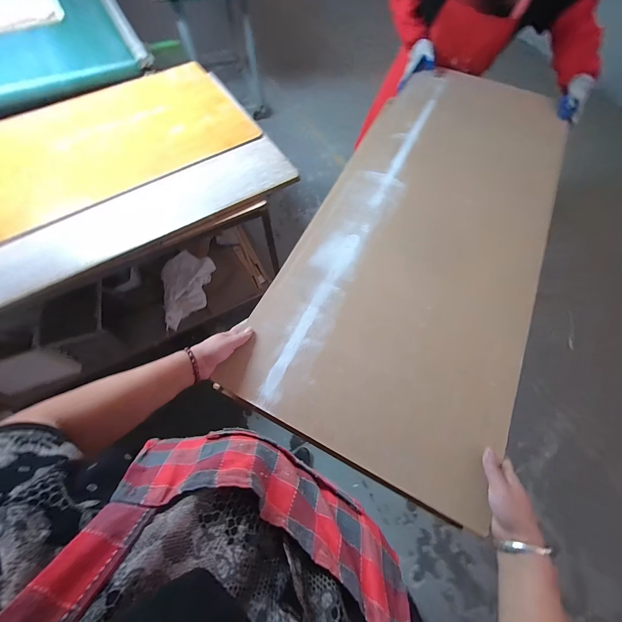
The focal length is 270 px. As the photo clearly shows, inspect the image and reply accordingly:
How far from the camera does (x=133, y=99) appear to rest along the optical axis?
3.595 feet

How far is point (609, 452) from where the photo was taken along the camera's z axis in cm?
119.2

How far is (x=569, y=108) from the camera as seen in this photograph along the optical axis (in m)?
0.81

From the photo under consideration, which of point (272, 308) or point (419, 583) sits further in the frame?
point (419, 583)

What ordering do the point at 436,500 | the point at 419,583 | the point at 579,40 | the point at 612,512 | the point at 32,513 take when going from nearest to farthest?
the point at 32,513, the point at 436,500, the point at 579,40, the point at 419,583, the point at 612,512

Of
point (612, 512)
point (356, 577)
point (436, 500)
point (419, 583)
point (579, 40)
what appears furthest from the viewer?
point (612, 512)

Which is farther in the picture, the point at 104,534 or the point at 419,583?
the point at 419,583

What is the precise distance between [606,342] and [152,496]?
1.87 meters

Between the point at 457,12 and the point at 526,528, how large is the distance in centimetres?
128.5

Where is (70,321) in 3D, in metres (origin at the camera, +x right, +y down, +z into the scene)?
(-0.917, 0.038, 1.029)

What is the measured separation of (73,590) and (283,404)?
34.5 centimetres

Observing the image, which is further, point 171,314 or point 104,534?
point 171,314

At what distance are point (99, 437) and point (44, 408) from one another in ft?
0.22

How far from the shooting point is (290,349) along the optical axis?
19.93 inches

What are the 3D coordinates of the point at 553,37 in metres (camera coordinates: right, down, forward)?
(0.754, -0.850, 0.839)

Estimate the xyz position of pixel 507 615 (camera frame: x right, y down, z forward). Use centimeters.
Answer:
(24.2, 37.4, 33.2)

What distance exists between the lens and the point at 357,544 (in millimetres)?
231

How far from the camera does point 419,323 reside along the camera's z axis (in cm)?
54.0

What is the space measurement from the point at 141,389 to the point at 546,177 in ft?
3.29

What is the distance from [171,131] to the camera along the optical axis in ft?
3.41

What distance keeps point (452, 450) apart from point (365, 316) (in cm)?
26.8

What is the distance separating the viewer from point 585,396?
1281mm

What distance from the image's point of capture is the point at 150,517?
17.4cm
